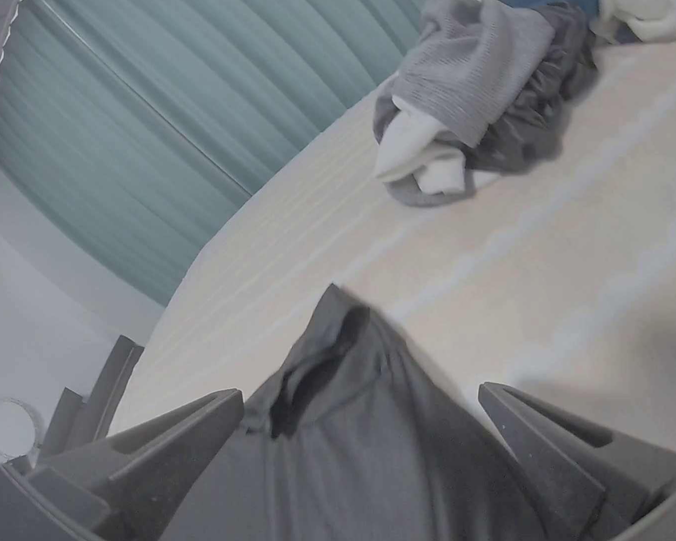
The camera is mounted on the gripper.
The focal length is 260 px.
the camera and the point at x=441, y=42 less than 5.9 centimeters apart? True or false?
false

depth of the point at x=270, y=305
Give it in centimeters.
33.5 centimeters

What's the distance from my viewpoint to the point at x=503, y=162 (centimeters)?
16.2 centimeters

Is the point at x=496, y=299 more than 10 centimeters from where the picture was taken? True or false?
true

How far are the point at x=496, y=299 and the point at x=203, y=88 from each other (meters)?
1.641 meters

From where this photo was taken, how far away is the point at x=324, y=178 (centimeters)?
51.8 centimeters

